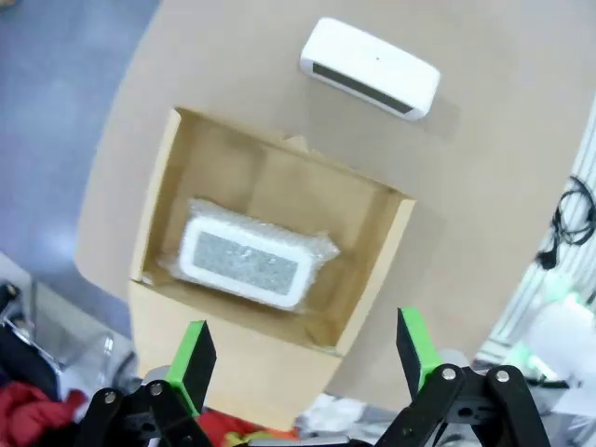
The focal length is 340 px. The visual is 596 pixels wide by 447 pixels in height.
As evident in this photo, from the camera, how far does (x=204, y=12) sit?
0.340 meters

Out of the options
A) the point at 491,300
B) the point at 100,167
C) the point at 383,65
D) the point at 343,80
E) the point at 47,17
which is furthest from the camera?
the point at 47,17

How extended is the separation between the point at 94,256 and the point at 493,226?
54.4 cm

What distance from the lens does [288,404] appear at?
39.7cm

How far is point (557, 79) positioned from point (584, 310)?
1.447ft

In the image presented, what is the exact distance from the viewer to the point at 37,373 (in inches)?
43.79

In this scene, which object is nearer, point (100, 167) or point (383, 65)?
point (383, 65)

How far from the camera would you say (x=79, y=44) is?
1.178 meters

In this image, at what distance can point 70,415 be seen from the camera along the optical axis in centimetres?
117.0

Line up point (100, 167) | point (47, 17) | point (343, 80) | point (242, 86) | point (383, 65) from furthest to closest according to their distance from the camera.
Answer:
point (47, 17) → point (100, 167) → point (242, 86) → point (343, 80) → point (383, 65)

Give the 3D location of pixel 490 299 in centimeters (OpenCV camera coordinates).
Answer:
(26.4, 9.9, 41.5)

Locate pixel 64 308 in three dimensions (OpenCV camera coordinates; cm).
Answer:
(-126.3, 42.8, 146.6)

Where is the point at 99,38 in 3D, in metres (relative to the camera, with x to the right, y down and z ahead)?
(-0.920, -0.867, 1.175)

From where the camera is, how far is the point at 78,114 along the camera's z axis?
1257 millimetres

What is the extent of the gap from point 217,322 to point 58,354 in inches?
75.80

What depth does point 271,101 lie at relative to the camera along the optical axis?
0.366 m

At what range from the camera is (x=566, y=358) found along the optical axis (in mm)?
441

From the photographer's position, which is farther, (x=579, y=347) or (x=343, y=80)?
(x=579, y=347)

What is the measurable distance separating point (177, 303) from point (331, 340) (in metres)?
0.169

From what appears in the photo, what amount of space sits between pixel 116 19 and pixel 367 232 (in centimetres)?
151.5

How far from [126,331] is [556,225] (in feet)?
5.684

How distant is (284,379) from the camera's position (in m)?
0.361

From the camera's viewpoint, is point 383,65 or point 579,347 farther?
point 579,347
